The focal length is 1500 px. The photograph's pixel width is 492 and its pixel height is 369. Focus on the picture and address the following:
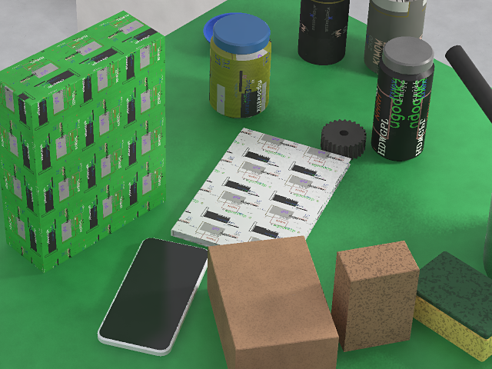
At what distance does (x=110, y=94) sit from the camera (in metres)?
1.503

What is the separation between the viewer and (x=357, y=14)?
11.482 feet

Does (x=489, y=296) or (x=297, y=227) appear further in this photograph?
(x=297, y=227)

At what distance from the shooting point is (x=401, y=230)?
1637 mm

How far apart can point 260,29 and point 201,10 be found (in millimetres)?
1279

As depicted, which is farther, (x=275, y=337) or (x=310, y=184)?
(x=310, y=184)

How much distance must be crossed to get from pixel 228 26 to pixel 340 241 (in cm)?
29.6

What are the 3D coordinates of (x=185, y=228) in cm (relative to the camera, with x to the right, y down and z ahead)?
(-6.5, 4.8, 161.5)

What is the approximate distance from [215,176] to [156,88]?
0.170m

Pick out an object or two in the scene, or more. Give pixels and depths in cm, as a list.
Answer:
- sponge (456, 304): 149.6 cm
- jar (403, 98): 166.4 cm

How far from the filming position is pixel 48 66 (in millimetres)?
1473

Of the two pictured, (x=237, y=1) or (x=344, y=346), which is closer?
(x=344, y=346)

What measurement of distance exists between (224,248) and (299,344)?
14.7 cm

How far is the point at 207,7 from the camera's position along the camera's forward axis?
2.981m

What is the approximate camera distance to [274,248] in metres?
1.519

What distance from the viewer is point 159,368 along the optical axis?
1471 millimetres

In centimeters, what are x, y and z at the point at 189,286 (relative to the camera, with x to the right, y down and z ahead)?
(-5.8, 10.5, 154.9)

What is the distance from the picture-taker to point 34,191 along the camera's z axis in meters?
1.500
